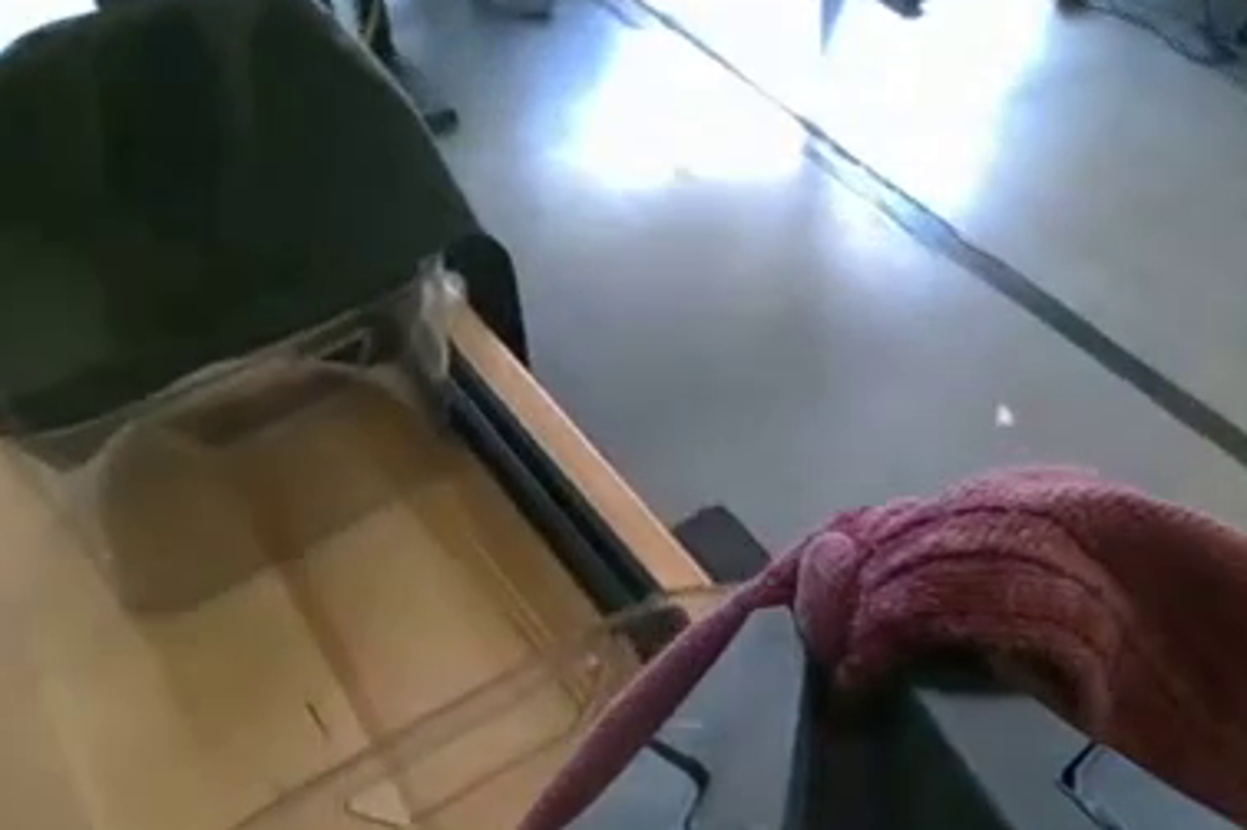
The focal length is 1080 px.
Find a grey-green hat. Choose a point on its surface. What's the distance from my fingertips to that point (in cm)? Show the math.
Where the fingertips would meet: pixel (858, 660), depth ~ 10.9 cm
Grey-green hat: pixel (173, 190), depth ~ 35.4 cm
Forward = object depth - fingertip depth = 35.4 - 10.9 = 24.5 cm
Right of the fingertips ~ -20.3 cm
Down from the fingertips ~ -11.4 cm
Total distance = sqrt(forward**2 + right**2 + down**2) = sqrt(24.5**2 + (-20.3)**2 + (-11.4)**2) = 33.8 cm
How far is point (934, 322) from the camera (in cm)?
201.1
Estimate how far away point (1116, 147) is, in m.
2.526
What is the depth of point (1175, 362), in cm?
196.8
